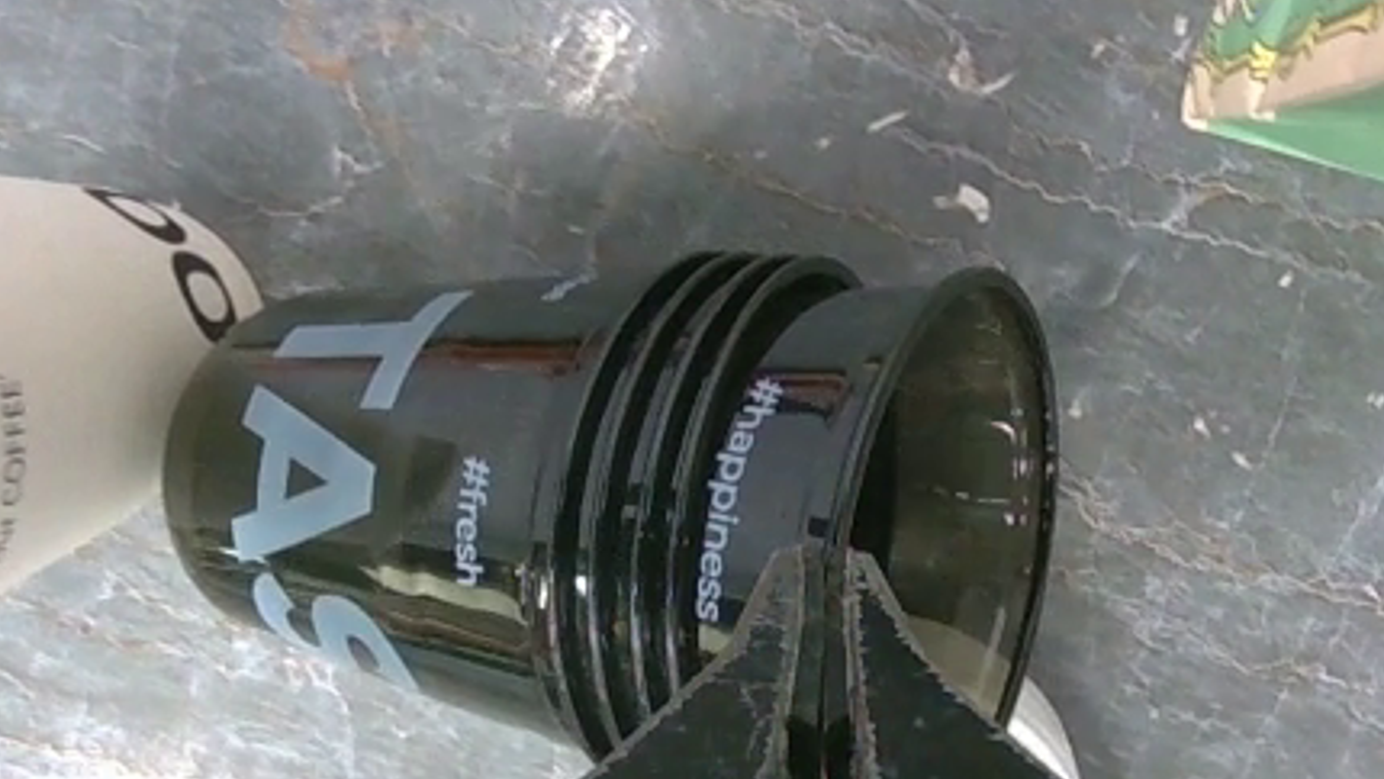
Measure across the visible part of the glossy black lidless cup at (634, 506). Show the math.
Physical size ~ 14.8 cm
Endpoints: (182, 550), (1054, 466)
Size in the image = sqrt((1054 - 182)**2 + (550 - 466)**2) = 876 px
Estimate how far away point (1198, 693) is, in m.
0.263
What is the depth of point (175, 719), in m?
0.286
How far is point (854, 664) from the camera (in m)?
0.106
